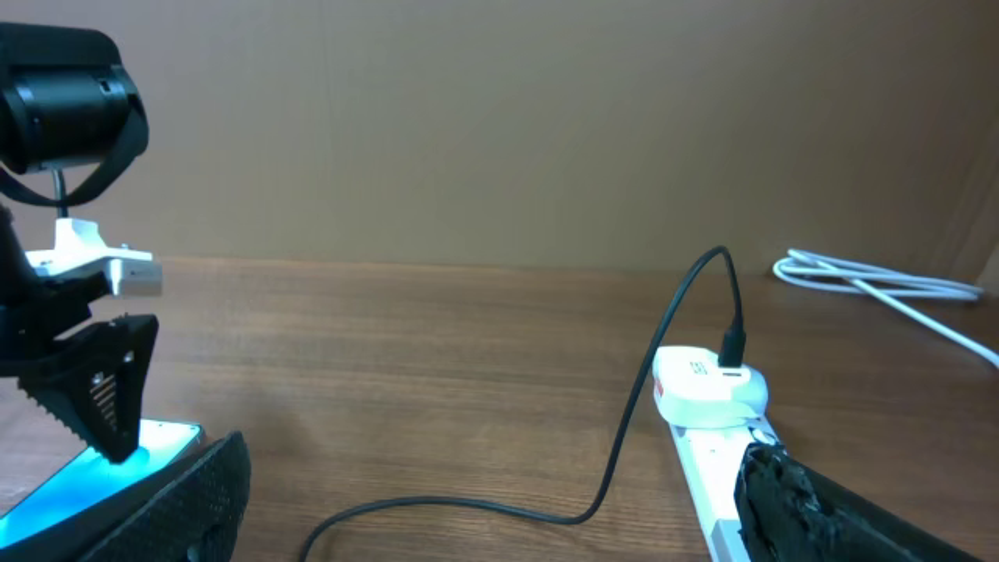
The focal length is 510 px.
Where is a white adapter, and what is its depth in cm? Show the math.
Position in the image: (709, 395)
Edges: (680, 462), (771, 429)
Span in the image = √((771 - 680)² + (462 - 429)²) = 97 px
Actual span ≈ 6.5 cm
Depth = focal length · actual span / span in the image = 510 · 6.5 / 97 = 34.2 cm
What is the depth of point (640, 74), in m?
0.542
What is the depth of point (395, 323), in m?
0.511
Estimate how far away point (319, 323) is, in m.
0.510
